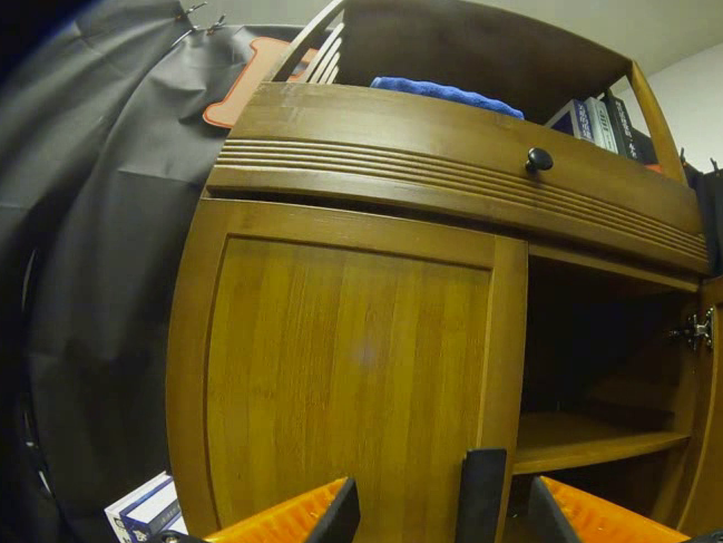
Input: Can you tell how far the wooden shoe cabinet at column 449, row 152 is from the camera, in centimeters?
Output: I'd say 27.9 cm.
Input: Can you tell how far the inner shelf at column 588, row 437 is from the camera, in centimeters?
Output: I'd say 29.8 cm.
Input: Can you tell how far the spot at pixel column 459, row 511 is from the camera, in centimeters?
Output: I'd say 18.6 cm.
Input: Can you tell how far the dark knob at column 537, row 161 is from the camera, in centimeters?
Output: I'd say 26.4 cm.
